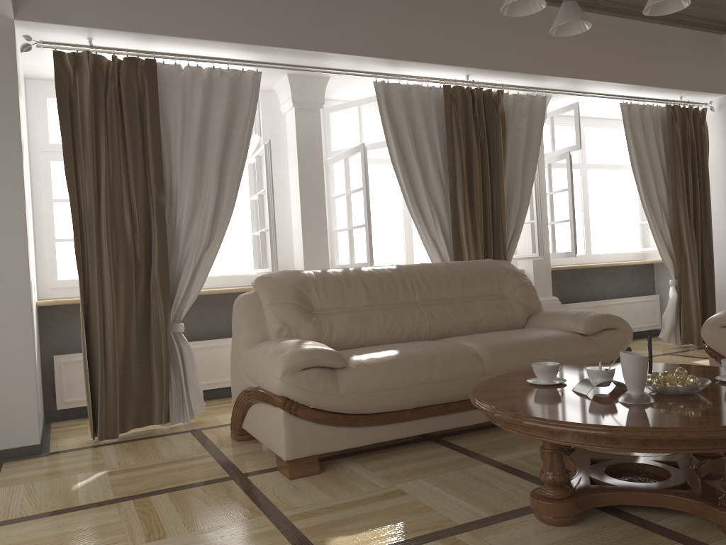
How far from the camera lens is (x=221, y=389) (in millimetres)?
4638

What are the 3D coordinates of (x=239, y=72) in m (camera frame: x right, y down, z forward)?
(-0.79, -1.28, 4.02)

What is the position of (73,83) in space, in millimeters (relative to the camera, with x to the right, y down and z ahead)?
(-1633, -1066, 3546)

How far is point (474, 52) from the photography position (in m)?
4.60

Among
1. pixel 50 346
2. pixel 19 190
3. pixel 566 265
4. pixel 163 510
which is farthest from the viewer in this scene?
pixel 566 265

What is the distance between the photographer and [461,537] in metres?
2.02

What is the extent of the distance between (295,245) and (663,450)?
3.30 meters

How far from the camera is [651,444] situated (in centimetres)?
178

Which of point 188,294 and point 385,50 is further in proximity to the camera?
point 385,50

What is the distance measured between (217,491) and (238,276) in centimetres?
242

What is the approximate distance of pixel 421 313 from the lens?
358 centimetres

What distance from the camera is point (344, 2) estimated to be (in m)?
4.15

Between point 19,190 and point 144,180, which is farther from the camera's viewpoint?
point 144,180

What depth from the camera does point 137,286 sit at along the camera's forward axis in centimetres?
369

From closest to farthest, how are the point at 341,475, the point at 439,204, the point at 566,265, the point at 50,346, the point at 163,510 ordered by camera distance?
the point at 163,510
the point at 341,475
the point at 50,346
the point at 439,204
the point at 566,265

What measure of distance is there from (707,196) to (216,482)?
5.16 meters

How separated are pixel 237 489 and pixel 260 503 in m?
0.22

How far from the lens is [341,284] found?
350 centimetres

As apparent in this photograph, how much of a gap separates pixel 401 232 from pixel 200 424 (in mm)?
2491

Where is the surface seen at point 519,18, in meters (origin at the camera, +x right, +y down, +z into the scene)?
(1.19, -1.94, 4.79)

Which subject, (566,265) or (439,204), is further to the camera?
(566,265)

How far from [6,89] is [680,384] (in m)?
3.43

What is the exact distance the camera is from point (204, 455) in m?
3.13
